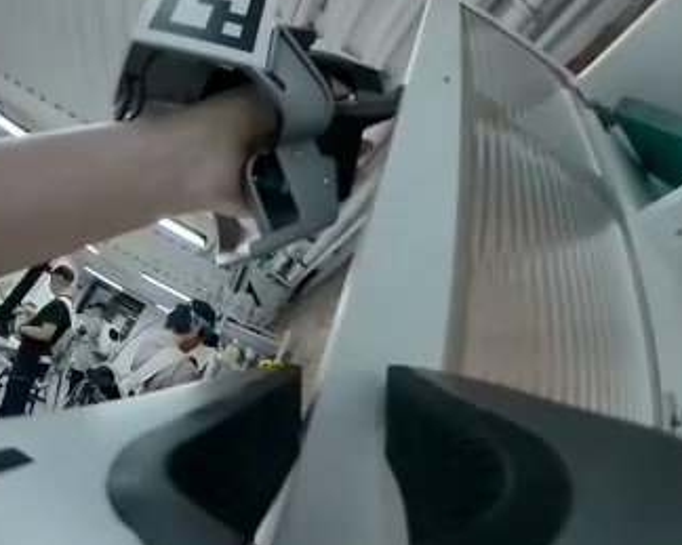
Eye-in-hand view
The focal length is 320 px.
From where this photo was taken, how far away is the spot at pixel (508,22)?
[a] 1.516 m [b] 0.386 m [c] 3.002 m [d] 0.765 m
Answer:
d
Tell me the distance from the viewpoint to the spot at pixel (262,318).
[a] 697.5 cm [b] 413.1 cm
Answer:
b
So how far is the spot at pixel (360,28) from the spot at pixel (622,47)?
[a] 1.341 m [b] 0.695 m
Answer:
a
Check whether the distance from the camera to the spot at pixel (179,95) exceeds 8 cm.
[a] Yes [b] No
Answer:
a
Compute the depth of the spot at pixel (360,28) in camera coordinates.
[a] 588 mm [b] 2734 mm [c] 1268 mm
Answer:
c
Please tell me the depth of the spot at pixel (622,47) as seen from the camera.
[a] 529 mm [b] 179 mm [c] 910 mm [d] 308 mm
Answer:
d
